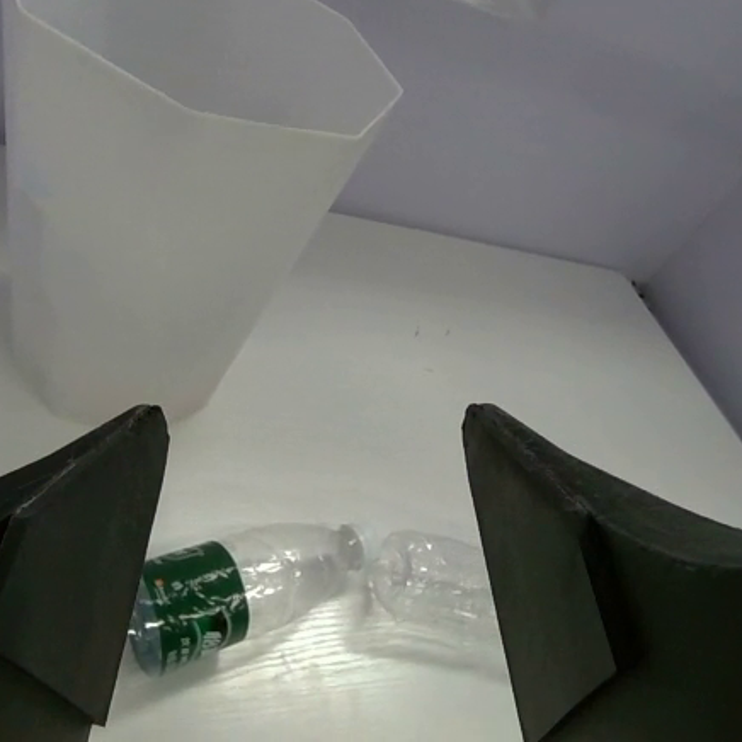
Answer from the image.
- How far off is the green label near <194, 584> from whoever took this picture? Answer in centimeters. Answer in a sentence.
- Measured from the camera, the green label near <194, 584> is 37.2 centimeters away.
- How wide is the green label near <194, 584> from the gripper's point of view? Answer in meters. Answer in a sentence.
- The green label near <194, 584> measures 0.051 meters across.
